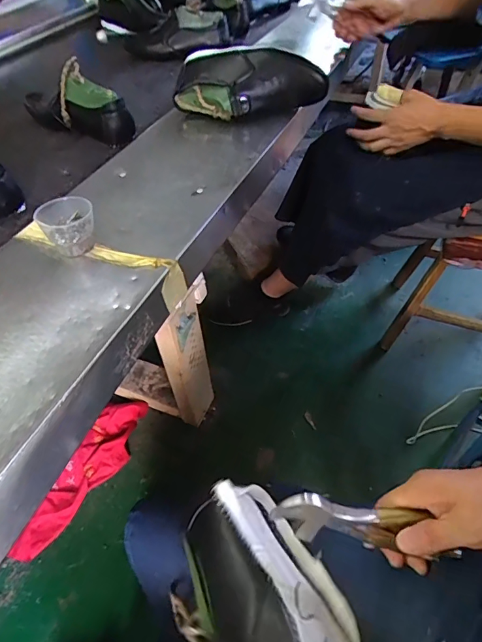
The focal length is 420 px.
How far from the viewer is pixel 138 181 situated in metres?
0.623

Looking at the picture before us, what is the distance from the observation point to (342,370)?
121.2cm

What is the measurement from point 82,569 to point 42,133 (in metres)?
0.912

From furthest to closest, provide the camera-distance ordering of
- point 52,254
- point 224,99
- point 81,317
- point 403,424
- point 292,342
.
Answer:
point 292,342 → point 403,424 → point 224,99 → point 52,254 → point 81,317

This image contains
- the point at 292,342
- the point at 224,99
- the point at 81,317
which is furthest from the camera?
the point at 292,342

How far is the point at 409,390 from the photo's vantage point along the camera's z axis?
1170 millimetres

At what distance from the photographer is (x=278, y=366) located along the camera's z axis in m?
1.234

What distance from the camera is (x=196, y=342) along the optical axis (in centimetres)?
90.2

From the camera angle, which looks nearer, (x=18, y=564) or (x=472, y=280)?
(x=18, y=564)

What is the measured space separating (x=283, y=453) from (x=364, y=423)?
24.4 cm

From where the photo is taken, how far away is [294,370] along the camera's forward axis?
1.220 meters

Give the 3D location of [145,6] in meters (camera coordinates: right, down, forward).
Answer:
(-0.279, -0.925, 1.238)

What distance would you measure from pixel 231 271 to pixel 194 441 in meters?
0.684

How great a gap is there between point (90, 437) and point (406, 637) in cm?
87.6

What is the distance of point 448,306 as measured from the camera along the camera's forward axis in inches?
55.42

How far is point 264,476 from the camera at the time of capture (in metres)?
1.009

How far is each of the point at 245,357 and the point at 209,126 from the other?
679 mm

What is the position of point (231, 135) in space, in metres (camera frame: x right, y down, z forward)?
(-0.016, -0.323, 0.733)

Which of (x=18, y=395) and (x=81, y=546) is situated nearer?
(x=18, y=395)

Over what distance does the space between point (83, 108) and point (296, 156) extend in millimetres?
1264

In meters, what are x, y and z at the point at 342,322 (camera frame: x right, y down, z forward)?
(0.317, 0.005, 1.315)

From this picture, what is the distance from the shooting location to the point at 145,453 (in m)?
1.061

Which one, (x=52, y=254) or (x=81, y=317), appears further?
(x=52, y=254)
